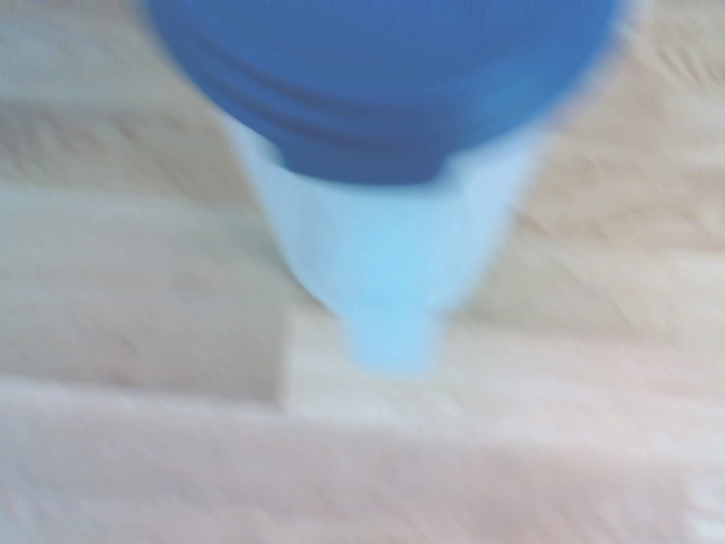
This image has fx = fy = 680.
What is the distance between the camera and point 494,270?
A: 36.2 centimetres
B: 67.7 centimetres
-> A
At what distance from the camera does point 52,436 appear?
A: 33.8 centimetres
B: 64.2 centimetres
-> A
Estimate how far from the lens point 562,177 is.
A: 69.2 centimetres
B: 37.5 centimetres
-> B
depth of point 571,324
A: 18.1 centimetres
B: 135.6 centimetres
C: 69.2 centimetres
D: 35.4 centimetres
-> D
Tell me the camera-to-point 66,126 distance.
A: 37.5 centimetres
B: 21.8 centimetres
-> A
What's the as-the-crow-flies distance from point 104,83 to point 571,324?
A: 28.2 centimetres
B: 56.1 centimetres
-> A
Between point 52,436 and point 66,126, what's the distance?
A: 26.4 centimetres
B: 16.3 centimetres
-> B
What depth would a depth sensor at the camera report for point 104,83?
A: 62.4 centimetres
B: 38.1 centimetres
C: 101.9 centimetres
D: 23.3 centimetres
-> B
